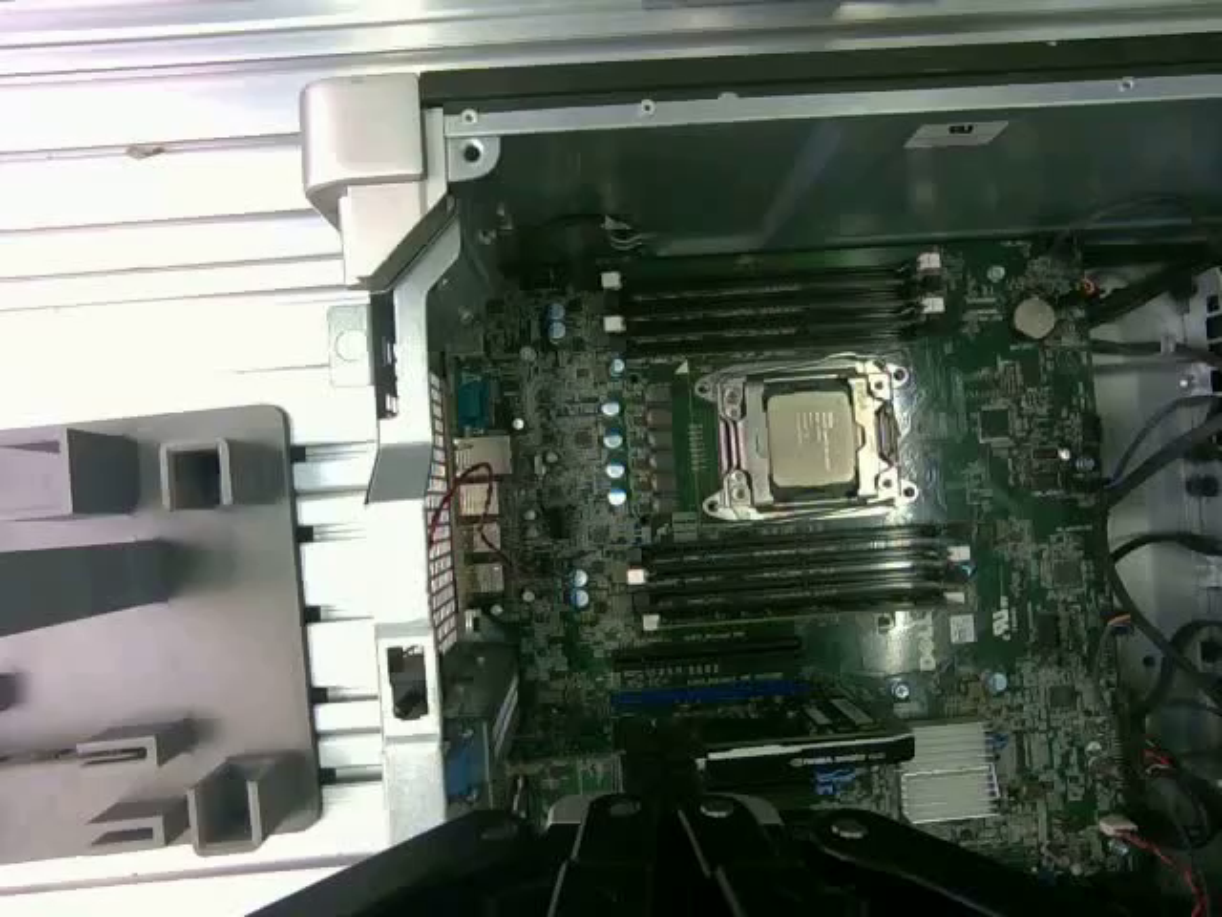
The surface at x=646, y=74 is 0.164 metres above the table.
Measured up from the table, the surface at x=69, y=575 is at 0.075 metres.
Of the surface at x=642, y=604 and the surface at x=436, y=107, the surface at x=642, y=604 is lower.
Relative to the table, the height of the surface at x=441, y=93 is 0.166 metres.
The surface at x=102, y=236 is 0.000 metres above the table.
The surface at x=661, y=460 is 0.018 metres above the table.
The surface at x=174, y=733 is 0.017 metres above the table.
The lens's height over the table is 0.371 metres.
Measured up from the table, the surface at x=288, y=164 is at 0.000 metres.
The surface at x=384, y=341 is 0.150 metres above the table.
